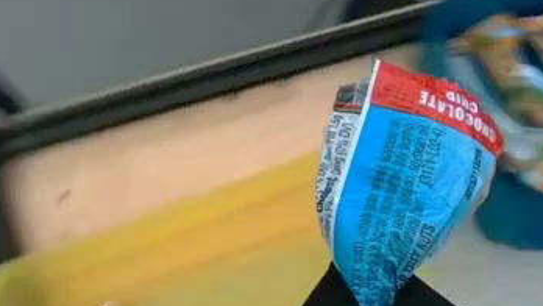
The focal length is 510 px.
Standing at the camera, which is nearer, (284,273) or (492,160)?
(492,160)

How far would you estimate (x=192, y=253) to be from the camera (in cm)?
37.0

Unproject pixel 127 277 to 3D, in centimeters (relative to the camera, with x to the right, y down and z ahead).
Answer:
(-10.3, 8.9, 36.5)

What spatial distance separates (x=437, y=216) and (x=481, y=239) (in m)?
0.331

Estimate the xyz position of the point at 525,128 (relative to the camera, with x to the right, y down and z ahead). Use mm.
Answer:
(195, -19, 374)

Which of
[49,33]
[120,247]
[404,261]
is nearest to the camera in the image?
[404,261]

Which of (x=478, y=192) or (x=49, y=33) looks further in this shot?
(x=49, y=33)

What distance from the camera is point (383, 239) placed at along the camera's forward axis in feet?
0.277

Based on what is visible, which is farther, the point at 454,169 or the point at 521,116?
the point at 521,116

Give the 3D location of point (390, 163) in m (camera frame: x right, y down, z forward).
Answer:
(0.021, 0.002, 0.088)

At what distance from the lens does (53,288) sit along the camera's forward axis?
362 millimetres

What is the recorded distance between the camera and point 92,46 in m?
1.222

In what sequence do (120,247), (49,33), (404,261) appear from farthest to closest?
(49,33) > (120,247) > (404,261)

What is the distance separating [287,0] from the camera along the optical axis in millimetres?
1273

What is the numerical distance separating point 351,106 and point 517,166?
0.326 meters

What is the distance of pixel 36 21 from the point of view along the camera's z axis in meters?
1.226

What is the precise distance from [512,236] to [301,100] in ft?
0.623

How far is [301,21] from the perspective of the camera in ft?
4.078

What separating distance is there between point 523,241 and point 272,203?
185 mm

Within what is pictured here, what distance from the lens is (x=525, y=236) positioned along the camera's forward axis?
351 mm

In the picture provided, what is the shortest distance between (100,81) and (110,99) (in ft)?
2.874

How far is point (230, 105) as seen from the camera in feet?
1.300

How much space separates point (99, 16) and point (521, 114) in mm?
1077
